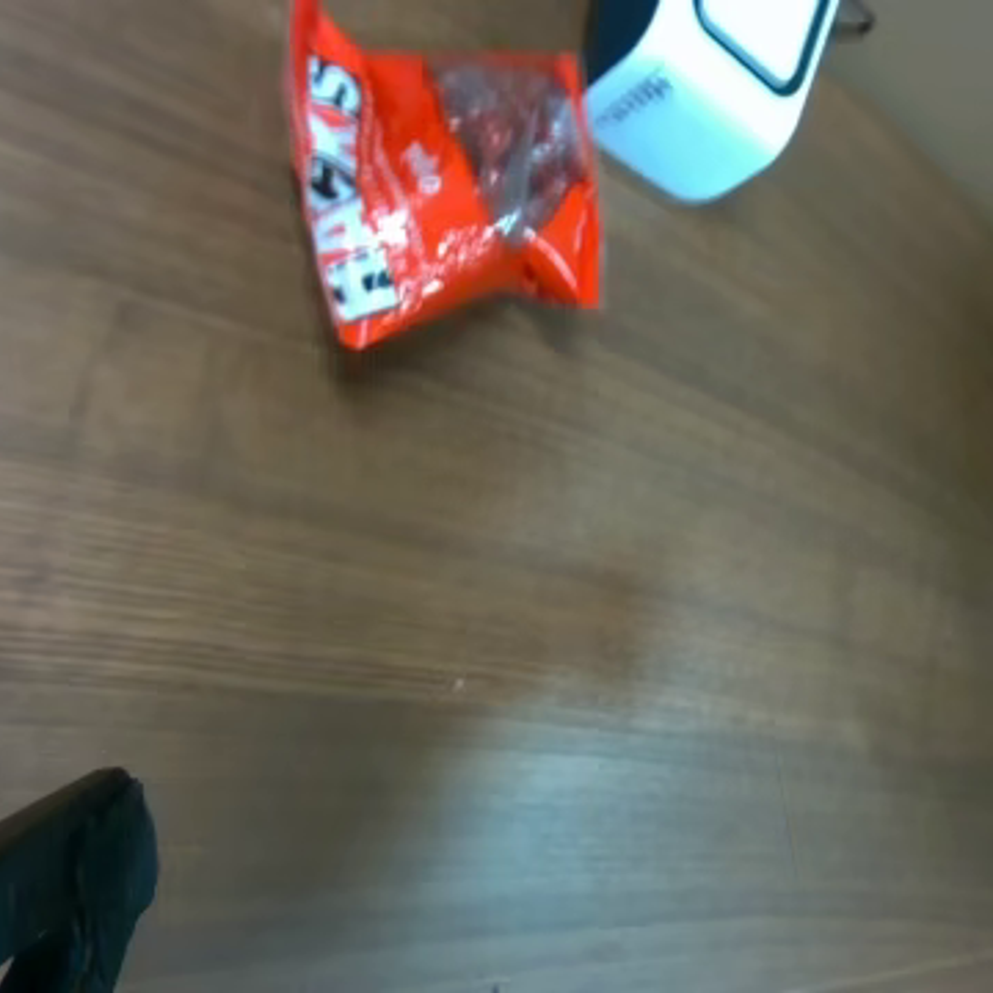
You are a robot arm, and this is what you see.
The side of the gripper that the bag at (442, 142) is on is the left.
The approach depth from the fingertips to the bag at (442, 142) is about 21.7 cm.
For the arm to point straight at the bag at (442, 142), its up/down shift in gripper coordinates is 5.0 cm up.
